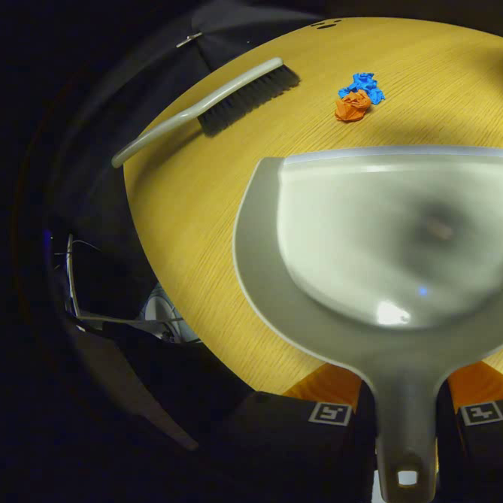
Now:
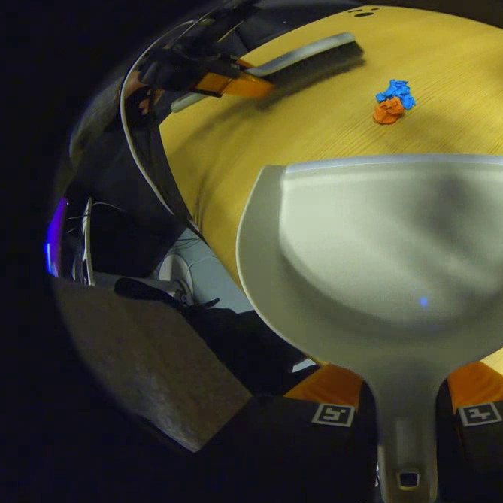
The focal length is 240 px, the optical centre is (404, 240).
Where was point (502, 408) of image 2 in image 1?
on the gripper
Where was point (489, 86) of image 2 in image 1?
[463, 75]
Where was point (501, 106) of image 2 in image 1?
[482, 93]
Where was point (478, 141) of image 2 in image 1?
[465, 130]
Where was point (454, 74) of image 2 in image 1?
[424, 67]
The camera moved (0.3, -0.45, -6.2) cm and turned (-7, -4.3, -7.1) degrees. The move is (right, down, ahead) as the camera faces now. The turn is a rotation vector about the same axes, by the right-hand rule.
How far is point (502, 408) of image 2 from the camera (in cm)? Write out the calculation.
Same point in image 1: it moves with the camera, so can't triangulate
Depth by eye ≈ 6.3 cm
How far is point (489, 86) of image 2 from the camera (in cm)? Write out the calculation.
Same point in image 1: (463, 75)
Lens distortion: too large to triangulate
Depth by eye ≈ 25.2 cm
